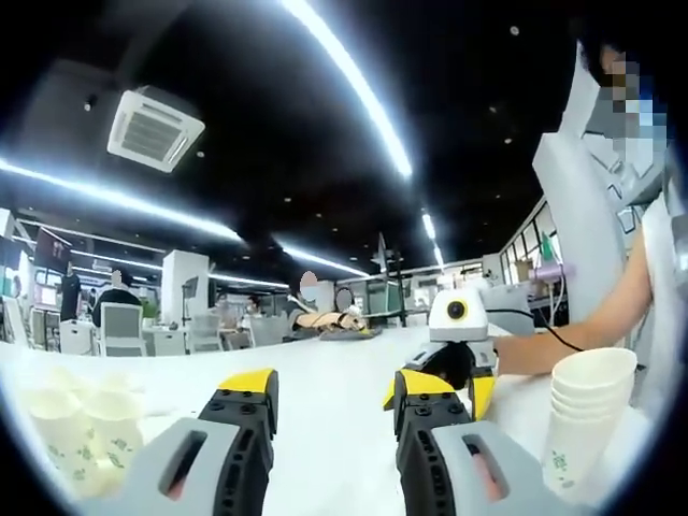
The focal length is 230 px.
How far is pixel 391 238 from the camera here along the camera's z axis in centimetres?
466.3

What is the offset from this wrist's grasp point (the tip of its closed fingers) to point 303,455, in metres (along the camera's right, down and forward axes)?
(-0.039, 0.156, 0.064)

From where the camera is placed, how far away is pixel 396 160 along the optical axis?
2349mm

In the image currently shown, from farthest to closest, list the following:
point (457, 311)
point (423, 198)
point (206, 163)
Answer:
point (423, 198) > point (206, 163) > point (457, 311)

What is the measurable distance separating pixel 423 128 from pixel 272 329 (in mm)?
2481

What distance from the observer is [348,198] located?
332.2cm

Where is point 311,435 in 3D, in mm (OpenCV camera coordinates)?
(-39, 215, 235)

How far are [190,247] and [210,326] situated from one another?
275.6 centimetres

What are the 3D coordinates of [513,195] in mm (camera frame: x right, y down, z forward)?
(3152, -1353, 3148)

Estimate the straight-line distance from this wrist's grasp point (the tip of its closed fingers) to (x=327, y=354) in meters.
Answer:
0.792

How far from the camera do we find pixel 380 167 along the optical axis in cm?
268.8

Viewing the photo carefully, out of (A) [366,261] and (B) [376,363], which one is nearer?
(B) [376,363]

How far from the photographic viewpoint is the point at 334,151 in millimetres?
2384

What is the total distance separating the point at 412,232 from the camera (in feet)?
14.744

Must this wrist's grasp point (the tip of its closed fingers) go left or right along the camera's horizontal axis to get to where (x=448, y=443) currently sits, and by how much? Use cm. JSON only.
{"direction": "right", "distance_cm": 3.5}

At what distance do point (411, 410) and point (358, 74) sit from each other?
6.435 ft

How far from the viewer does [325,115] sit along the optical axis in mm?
1875

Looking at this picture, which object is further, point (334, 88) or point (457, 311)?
point (334, 88)

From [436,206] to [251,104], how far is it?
323.2 cm

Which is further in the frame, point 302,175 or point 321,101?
point 302,175

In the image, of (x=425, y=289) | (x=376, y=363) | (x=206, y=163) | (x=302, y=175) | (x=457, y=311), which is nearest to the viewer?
(x=457, y=311)

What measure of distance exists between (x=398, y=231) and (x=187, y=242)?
4.364m

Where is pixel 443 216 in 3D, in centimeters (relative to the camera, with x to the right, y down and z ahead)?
(191.7, -98.2, 391.6)

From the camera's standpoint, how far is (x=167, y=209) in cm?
280.7

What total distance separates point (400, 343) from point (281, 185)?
2.640 m

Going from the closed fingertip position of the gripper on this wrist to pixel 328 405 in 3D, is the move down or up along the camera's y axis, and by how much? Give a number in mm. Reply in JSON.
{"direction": "down", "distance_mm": 184}

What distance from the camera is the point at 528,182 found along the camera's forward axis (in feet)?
8.953
